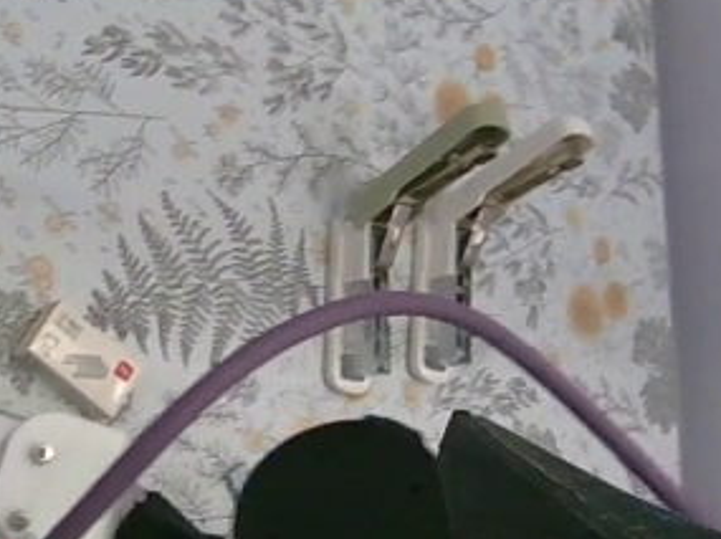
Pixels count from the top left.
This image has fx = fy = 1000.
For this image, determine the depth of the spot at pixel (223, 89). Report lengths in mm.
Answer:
554 millimetres
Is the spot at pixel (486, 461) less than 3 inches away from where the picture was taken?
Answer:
nope
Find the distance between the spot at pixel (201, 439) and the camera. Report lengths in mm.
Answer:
506 millimetres
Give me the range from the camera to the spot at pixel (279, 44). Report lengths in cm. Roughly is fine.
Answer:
59 centimetres
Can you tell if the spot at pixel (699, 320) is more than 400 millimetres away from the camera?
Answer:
yep
